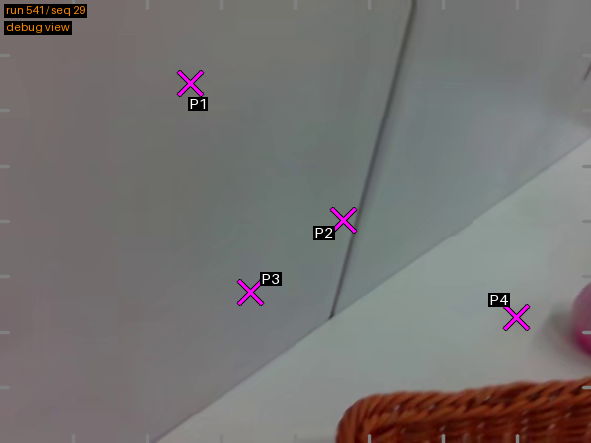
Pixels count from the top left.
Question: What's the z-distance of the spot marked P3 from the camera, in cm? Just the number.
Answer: 32.1

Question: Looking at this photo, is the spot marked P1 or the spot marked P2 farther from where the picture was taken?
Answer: spot marked P2

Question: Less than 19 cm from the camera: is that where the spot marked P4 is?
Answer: No

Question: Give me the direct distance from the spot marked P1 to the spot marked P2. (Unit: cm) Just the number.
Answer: 17.1

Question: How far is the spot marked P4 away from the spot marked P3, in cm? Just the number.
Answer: 25.1

